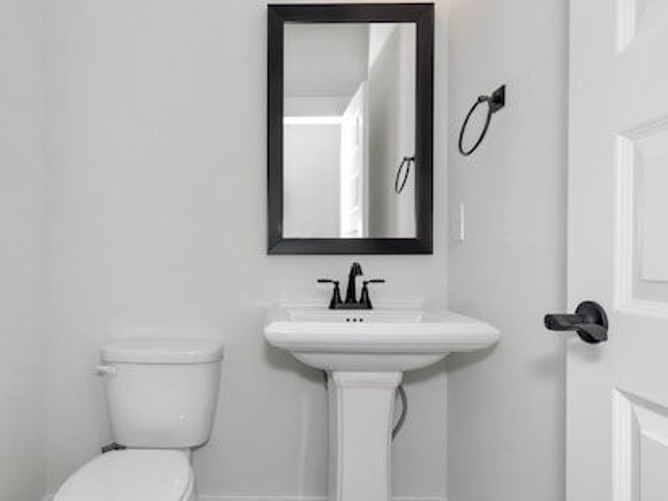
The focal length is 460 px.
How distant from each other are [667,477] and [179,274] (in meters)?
1.44

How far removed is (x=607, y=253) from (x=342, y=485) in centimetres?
98

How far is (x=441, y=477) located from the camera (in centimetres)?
179

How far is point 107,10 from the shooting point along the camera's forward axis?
1.65 meters

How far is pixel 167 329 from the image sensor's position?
5.42 ft

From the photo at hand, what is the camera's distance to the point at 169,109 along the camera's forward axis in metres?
1.67

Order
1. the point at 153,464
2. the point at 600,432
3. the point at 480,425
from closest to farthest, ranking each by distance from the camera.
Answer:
the point at 600,432 → the point at 153,464 → the point at 480,425

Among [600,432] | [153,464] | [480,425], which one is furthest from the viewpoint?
[480,425]

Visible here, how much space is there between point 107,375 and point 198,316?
37 centimetres

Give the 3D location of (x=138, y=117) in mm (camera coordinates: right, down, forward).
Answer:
(-733, -495, 1657)

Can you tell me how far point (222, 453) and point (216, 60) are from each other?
147 cm

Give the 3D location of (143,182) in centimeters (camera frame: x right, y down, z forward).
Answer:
(-71, -25, 165)

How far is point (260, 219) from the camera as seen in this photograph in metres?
1.71

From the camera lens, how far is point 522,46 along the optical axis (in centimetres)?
129

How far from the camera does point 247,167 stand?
5.60 feet

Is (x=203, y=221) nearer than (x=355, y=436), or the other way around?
(x=355, y=436)

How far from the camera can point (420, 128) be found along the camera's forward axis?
178 cm

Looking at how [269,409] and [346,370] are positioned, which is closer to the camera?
[346,370]

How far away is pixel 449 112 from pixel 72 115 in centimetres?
140

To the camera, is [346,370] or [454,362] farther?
[454,362]

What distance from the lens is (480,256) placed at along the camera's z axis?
4.99 feet

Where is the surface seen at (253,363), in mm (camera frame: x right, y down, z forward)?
(-309, 429, 1705)

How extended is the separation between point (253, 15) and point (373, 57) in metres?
0.47
